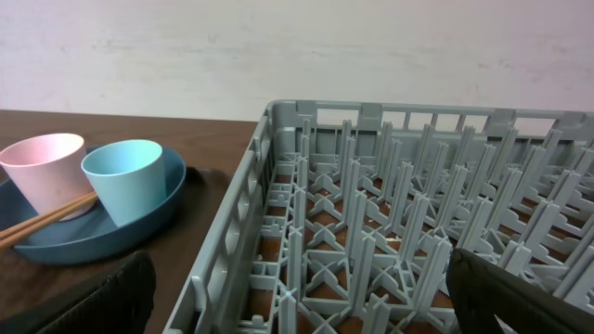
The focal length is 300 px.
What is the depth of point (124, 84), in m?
0.608
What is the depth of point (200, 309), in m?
0.174
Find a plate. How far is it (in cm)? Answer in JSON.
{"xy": [97, 244], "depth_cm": 27.8}
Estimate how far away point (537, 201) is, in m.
0.387
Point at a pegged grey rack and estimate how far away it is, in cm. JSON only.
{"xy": [357, 198], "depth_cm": 26.3}
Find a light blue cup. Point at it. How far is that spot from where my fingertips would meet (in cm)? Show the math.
Where the fingertips would meet: pixel (293, 276), depth ≈ 9.5 cm
Light blue cup: pixel (133, 195), depth ≈ 29.7 cm
Forward = object depth − fingertip depth = 29.7 − 9.5 = 20.2 cm
Right of the fingertips ≈ -15.9 cm
Down from the fingertips ≈ -0.6 cm
Straight-line distance = √(forward² + right² + down²) = √(20.2² + (-15.9)² + (-0.6)²) = 25.7 cm
